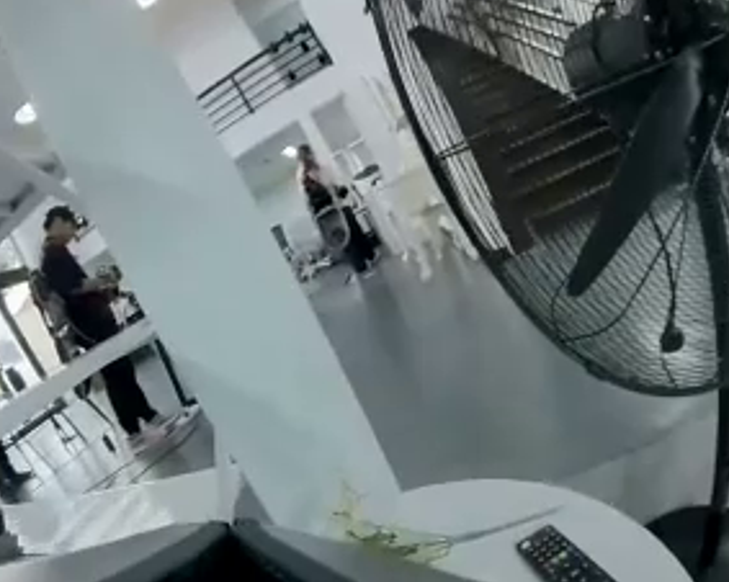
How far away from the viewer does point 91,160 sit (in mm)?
543

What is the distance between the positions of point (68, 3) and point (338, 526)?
0.925m

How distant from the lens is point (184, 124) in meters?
0.594

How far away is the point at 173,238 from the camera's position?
1.946 ft

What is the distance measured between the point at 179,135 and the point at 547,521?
0.747 m

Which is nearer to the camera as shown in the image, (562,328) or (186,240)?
(562,328)

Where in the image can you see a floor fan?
(653, 42)

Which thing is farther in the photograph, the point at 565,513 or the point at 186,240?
the point at 186,240

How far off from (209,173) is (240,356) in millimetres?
324

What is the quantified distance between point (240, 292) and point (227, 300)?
0.026 metres

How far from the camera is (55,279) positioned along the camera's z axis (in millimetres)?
1877

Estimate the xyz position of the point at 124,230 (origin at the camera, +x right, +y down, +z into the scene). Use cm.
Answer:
(-39.8, -11.4, 57.4)

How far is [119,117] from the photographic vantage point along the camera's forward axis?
21.30 inches

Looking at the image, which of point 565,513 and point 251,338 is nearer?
point 565,513

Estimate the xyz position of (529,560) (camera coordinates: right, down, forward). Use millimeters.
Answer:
(181, 259, 345)

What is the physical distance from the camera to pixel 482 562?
36.2 cm

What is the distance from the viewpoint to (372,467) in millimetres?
787

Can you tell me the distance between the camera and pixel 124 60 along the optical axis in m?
0.535
